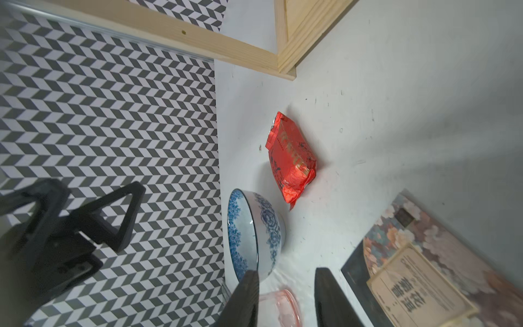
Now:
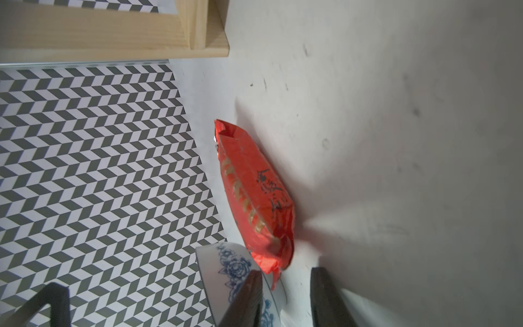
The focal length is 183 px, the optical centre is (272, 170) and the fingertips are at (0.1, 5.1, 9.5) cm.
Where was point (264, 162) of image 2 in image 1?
[303, 139]
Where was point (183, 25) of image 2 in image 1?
[279, 60]
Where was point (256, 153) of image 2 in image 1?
[299, 134]
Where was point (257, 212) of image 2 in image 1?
[300, 157]
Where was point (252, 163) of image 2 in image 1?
[297, 138]
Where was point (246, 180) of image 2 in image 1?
[294, 144]
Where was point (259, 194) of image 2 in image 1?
[300, 151]
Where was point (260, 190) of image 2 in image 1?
[301, 149]
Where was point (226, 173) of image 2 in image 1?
[283, 138]
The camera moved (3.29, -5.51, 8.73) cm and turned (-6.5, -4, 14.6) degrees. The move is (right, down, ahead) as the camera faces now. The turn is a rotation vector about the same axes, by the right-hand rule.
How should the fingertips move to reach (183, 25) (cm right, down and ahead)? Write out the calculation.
Same point in image 1: (279, 60)
Lens distortion: small, but non-square pixels can throw off triangulation
Depth ~ 9.8 cm
Right of the camera ~ -4.8 cm
Down from the camera ~ -7.3 cm
From the fingertips = (right, down, depth) - fingertips = (-4.8, -7.3, 9.8) - (0.1, 5.1, 9.5) = (-4.9, -12.4, 0.3) cm
Is that point where the fingertips would close? no
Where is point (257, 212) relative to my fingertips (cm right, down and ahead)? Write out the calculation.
Same point in image 1: (300, 157)
Lens distortion: small
Without the rotation = (300, 157) rotated by (6.5, 4, -14.6) degrees = (307, 127)
Parallax in y = 127 - 212 = -85 px
Pixels from centre = 127 - 170 = -43 px
Depth = (focal length * move down - pixels from centre * move ahead) / parallax = (183 * (-5.51) - (-43) * 8.73) / (-85) = (-1008.33 - (-375.39)) / (-85) = -632.94 / (-85) = 7.4 cm
Right of the camera = (x - centre x) * depth / focal length = (257 - 272) * 7.4 / 183 = -0.6 cm
Down from the camera = (y - centre y) * depth / focal length = (212 - 170) * 7.4 / 183 = 1.7 cm
From the fingertips = (right, down, depth) - fingertips = (-0.6, 1.7, 7.4) - (0.1, 5.1, 9.5) = (-0.7, -3.4, -2.1) cm
Is that point where the fingertips would close? no
